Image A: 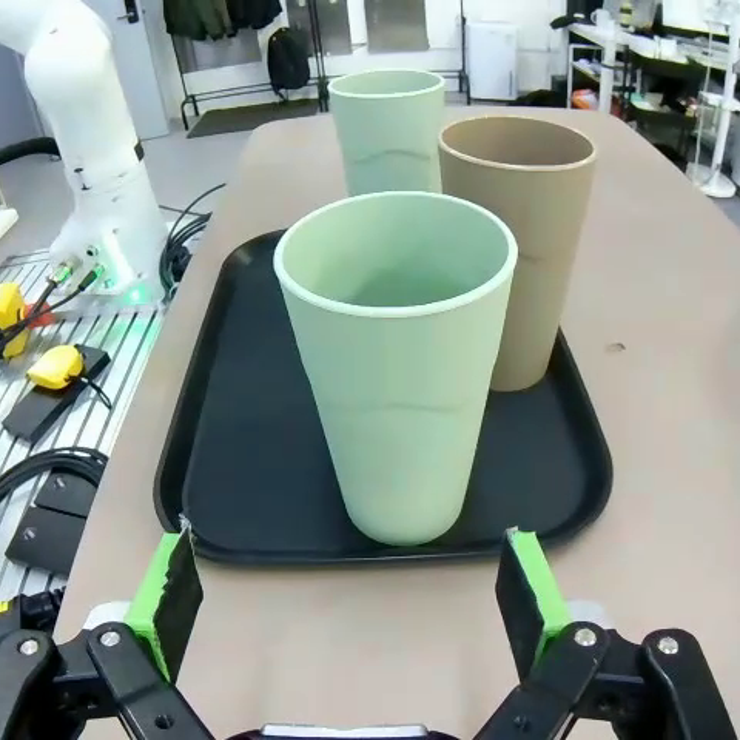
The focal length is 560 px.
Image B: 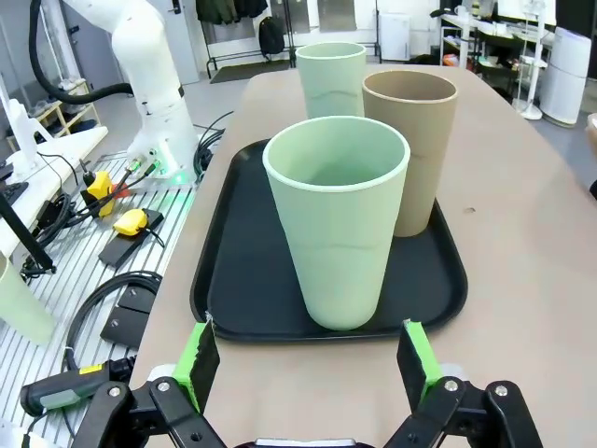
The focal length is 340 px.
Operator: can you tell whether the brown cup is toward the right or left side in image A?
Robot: Right
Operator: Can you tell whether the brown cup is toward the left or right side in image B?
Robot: Right
